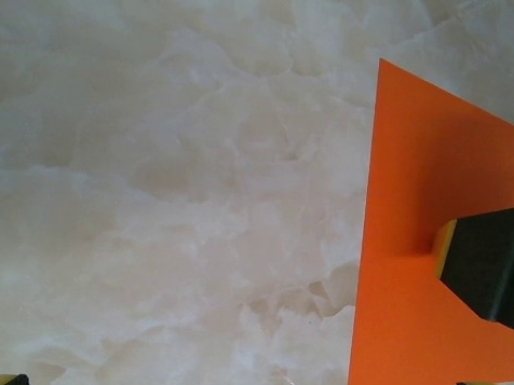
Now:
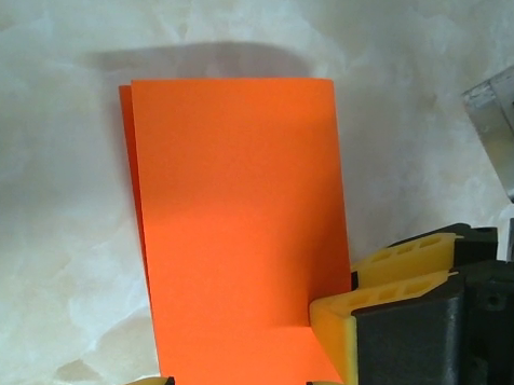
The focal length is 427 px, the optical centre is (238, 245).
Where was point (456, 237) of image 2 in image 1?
moved
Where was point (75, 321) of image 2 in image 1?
[321, 256]
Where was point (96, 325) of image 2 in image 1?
[331, 261]
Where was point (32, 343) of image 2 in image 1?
[300, 262]
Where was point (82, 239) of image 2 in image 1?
[332, 205]
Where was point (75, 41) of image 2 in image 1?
[345, 87]
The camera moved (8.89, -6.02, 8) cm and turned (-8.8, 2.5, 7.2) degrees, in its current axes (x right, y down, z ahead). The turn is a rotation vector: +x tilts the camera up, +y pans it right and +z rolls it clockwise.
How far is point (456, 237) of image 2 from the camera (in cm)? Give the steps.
In image 1: it moved, so can't triangulate
Estimated depth ~ 18.3 cm
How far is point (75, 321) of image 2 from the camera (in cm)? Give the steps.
In image 1: (321, 256)
Lens distortion: small
Without the rotation = (321, 256) rotated by (8.8, -2.5, -7.2) degrees = (299, 181)
Disparity in x = 299 - 75 = 224 px
Pixels from centre = 299 - 238 = 61 px
Depth = (focal length * move right - pixels from centre * move ahead) / disparity = (427 * 8.89 - 61 * 8) / 224 = (3796.03 - 488) / 224 = 3308.03 / 224 = 14.8 cm
